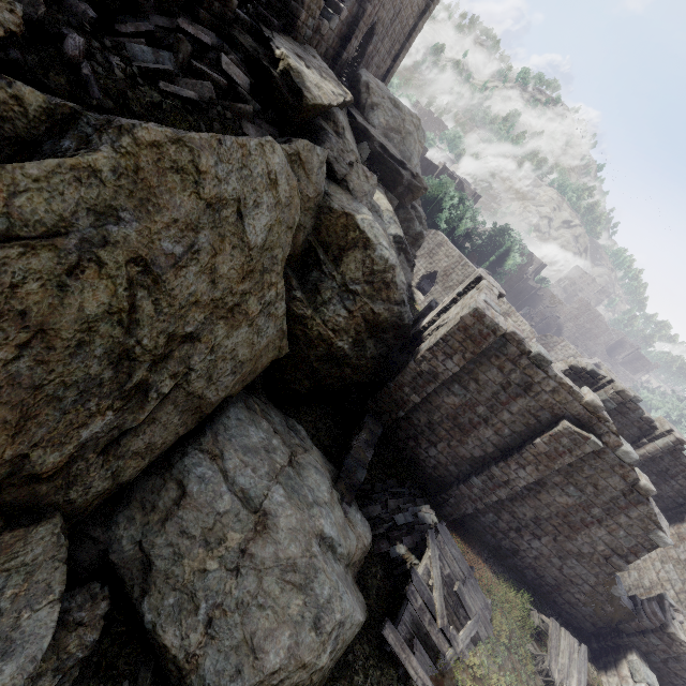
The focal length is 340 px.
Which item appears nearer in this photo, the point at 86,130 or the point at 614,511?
the point at 86,130

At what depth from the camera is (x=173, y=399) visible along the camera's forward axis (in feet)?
23.9

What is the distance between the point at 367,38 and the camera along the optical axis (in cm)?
1900

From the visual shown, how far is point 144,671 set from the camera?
6148 mm

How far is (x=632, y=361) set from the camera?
79000 mm

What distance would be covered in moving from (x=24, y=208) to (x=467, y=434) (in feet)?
45.2

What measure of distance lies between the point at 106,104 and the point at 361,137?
13.6 m

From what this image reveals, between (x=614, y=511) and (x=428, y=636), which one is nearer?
(x=428, y=636)

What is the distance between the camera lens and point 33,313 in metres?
4.62

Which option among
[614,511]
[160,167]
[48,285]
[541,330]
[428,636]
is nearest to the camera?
[48,285]

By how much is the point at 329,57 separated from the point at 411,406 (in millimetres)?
16719

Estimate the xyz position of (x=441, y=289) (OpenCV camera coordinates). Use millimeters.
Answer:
(10115, -5472, 35375)

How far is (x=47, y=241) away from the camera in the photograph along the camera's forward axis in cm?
452

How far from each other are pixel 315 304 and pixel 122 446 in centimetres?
647

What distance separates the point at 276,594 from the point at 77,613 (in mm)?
3376

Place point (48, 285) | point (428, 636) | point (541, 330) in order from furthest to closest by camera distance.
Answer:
point (541, 330) → point (428, 636) → point (48, 285)

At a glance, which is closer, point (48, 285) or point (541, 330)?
point (48, 285)

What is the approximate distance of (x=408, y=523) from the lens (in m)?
12.2

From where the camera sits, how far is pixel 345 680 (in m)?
8.16

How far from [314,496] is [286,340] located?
4494mm

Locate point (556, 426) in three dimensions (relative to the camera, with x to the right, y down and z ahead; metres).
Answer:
(7.40, 2.87, 11.87)

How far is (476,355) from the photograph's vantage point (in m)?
12.1

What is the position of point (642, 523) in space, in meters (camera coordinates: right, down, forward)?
(10.82, 6.52, 12.38)
